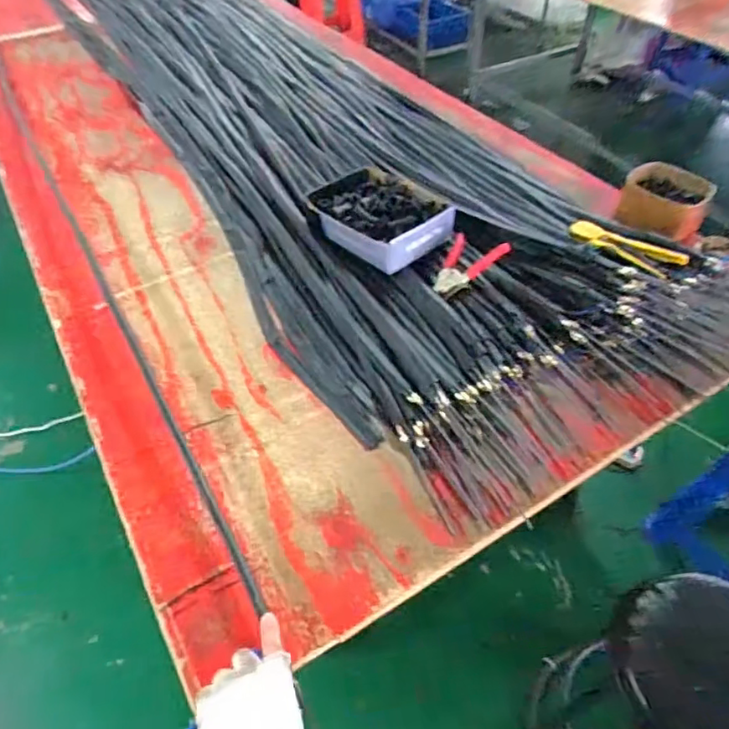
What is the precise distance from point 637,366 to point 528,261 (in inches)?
11.30

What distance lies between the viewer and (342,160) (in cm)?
136.2

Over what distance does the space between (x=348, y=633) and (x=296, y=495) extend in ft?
0.656

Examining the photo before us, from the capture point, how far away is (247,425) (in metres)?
0.879

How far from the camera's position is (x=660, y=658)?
1.016 metres

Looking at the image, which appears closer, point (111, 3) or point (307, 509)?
point (307, 509)

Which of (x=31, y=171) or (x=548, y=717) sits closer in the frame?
(x=548, y=717)

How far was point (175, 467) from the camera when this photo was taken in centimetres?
82.8

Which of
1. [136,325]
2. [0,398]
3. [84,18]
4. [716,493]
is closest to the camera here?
[136,325]

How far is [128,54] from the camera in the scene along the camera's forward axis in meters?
1.901

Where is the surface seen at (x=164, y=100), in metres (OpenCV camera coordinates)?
(-0.593, -0.782, 1.664)

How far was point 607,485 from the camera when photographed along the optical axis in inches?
69.50

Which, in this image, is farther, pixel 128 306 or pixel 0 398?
pixel 0 398

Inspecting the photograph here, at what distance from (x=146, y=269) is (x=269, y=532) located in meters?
0.653

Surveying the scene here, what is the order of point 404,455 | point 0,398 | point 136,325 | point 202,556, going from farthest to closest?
point 0,398
point 136,325
point 404,455
point 202,556

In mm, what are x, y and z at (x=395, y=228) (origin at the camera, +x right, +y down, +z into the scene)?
(60, -259, 1067)

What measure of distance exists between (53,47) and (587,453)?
2.148 metres

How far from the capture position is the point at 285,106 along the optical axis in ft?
5.202

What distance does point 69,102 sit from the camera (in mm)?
1646

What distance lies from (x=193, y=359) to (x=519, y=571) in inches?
40.68

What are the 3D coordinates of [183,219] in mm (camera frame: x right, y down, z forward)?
(-406, -325, 1260)

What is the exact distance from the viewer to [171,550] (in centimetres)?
74.5

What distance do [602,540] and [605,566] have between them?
79 millimetres
